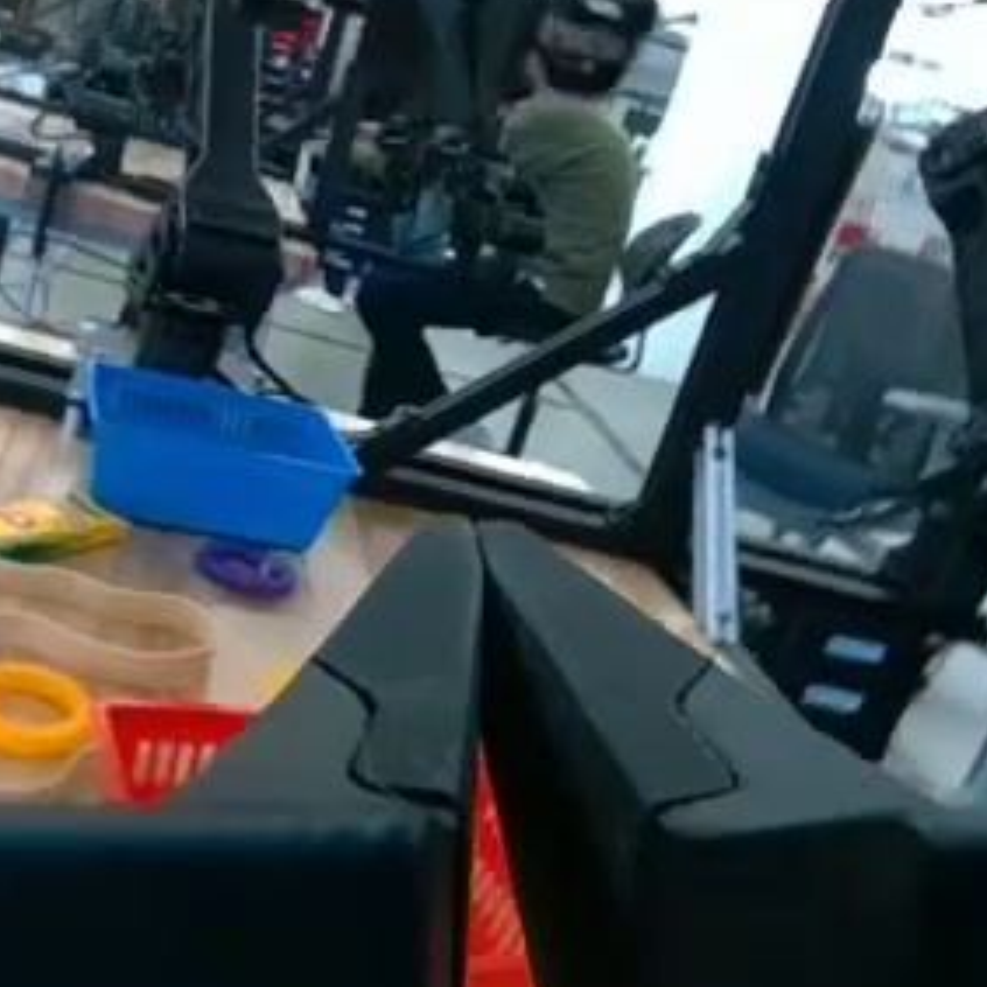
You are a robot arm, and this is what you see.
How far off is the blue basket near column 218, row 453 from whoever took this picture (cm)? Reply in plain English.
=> Relative to the camera, the blue basket near column 218, row 453 sits at a depth of 61.5 centimetres.
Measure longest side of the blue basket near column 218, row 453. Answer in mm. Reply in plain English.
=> A ruler laid along the blue basket near column 218, row 453 would read about 144 millimetres.
